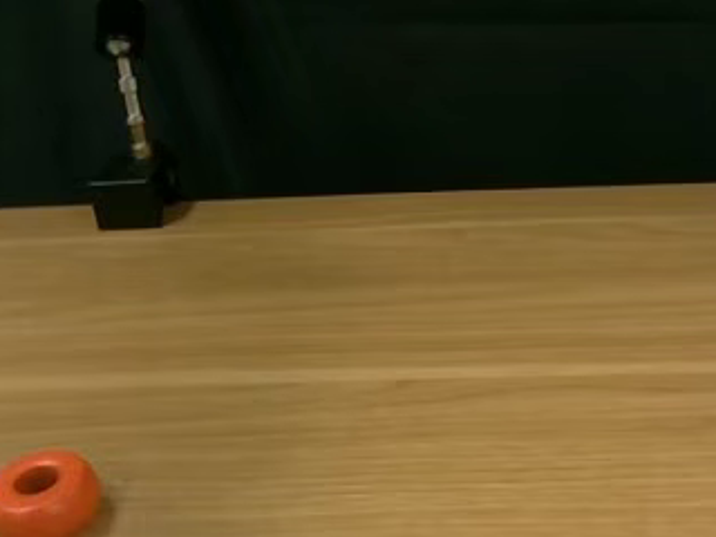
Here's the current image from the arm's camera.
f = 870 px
Of the spot at pixel (177,151) and the spot at pixel (388,392), the camera is closer to the spot at pixel (388,392).
The estimated depth of the spot at pixel (374,381) from the camera is four hundred thirteen millimetres.
In the comparison between the spot at pixel (381,515) and the spot at pixel (674,130), the closer to the camera is the spot at pixel (381,515).
Measured from the camera, the spot at pixel (694,112) is six hundred seventy-two millimetres away.
